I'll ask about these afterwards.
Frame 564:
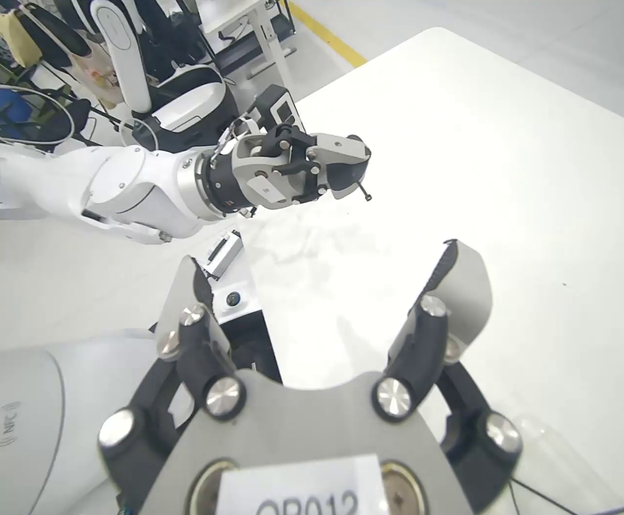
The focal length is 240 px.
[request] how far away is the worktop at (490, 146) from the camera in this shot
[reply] 33.3 centimetres
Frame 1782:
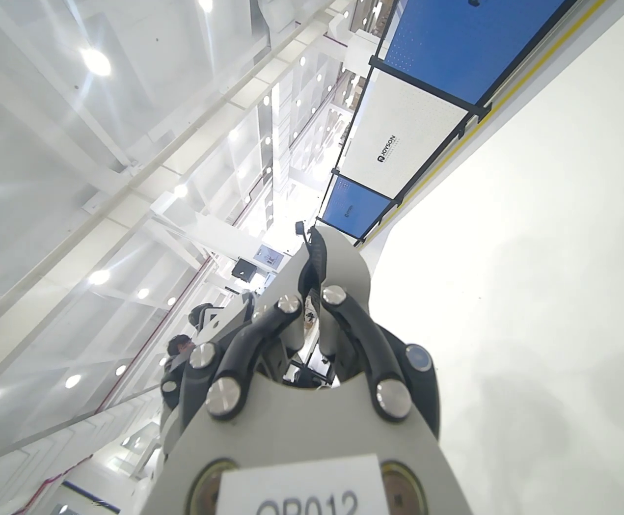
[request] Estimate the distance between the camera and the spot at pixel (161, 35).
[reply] 300.7 centimetres
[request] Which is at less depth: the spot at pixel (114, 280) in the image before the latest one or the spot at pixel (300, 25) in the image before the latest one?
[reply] The spot at pixel (114, 280) in the image before the latest one
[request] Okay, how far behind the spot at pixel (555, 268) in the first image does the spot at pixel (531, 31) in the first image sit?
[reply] 86.5 centimetres
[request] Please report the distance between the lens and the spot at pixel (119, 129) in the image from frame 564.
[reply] 211.2 centimetres
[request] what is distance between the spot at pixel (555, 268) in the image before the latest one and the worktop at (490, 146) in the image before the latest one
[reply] 20.3 centimetres
